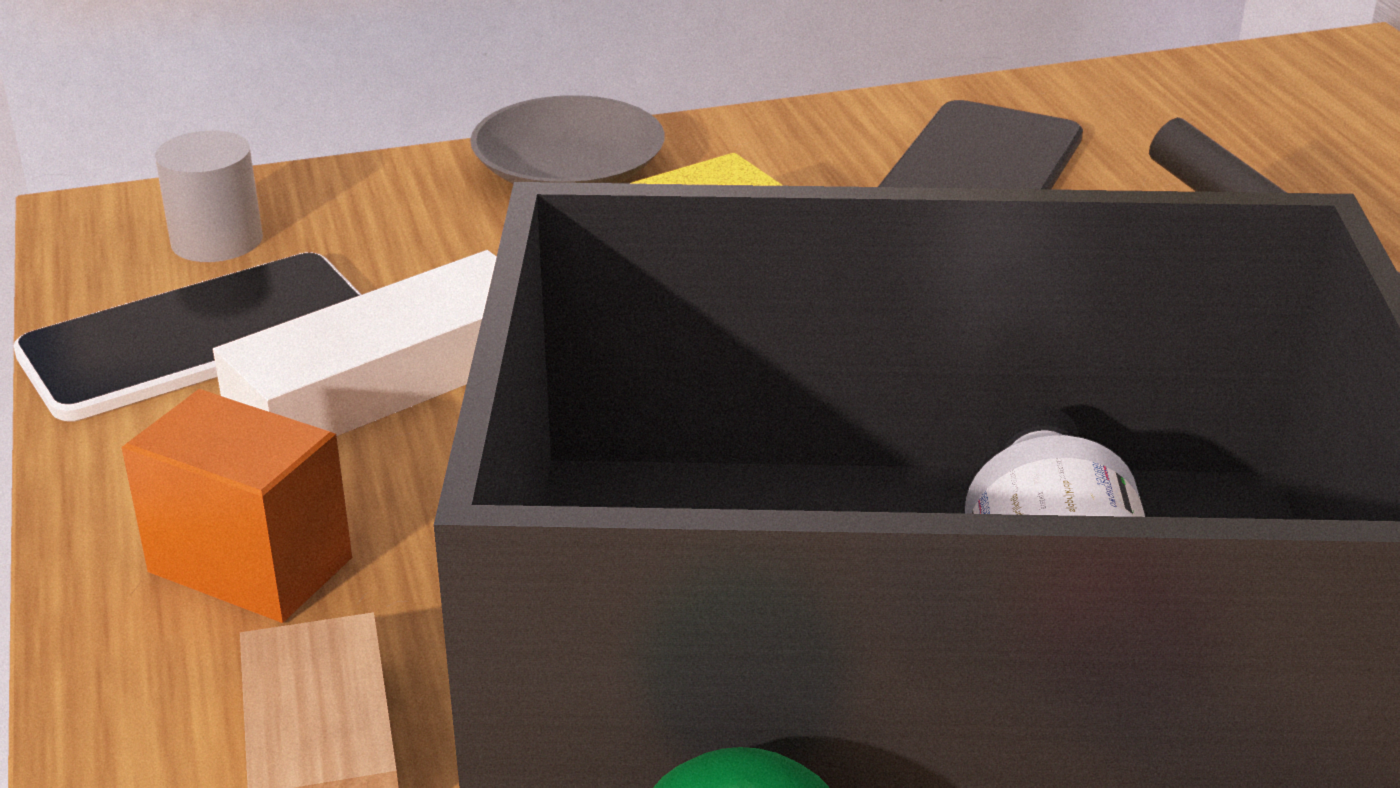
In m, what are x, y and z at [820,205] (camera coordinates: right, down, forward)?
(0.043, -0.067, 0.663)

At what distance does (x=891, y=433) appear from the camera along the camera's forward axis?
0.72 meters

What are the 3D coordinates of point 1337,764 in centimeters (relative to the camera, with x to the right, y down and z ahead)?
(18.7, 10.9, 54.7)

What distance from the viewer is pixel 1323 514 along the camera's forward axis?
2.180 ft

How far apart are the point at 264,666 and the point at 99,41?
583 millimetres

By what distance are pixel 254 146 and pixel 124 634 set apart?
0.54 m

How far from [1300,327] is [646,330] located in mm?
241

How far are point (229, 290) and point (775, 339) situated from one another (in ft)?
0.89

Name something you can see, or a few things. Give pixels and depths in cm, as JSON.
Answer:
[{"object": "phone", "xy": [169, 335], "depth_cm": 79.5}]

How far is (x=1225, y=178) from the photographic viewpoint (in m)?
0.80

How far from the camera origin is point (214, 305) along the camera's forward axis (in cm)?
81.5

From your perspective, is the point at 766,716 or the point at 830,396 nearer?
the point at 766,716

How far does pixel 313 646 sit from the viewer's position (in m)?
0.61

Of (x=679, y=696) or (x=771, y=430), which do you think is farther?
(x=771, y=430)

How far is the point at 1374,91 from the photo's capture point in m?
1.02

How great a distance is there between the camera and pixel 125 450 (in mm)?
644

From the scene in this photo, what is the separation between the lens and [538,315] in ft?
2.22

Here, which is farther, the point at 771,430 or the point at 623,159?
the point at 623,159
